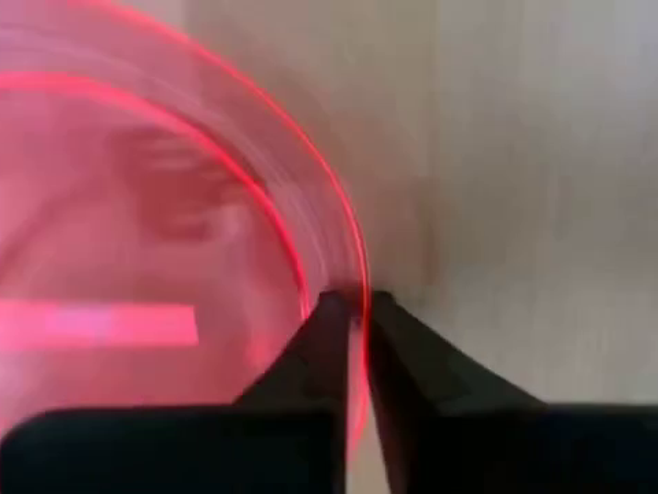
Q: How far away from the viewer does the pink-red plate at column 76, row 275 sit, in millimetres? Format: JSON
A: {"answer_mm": 101}
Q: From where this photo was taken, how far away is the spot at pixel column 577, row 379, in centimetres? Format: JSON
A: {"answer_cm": 10.3}
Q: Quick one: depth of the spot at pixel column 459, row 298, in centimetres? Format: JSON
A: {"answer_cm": 9.9}
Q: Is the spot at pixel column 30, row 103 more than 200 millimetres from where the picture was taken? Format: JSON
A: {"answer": false}
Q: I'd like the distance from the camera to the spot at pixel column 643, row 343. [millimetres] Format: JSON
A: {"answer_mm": 95}
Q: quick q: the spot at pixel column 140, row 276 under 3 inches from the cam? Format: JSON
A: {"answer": false}
